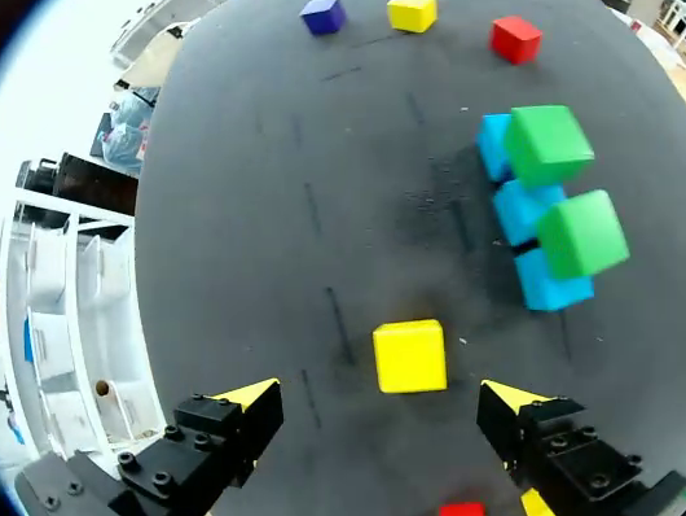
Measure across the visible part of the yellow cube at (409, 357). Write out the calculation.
Real span: about 3.3 cm
Edges: (375, 360), (446, 354)
Span in pixels = sqrt((446 - 375)^2 + (360 - 354)^2) = 71 px
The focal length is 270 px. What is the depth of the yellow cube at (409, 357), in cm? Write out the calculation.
Distance = focal length * real span / span in pixels = 270 * 3.3 / 71 = 12.5 cm
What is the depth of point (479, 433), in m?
0.14
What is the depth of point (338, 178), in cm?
16.3
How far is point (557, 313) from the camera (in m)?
0.14
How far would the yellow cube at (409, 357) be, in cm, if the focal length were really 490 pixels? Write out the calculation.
Distance = focal length * real span / span in pixels = 490 * 3.3 / 71 = 22.8 cm
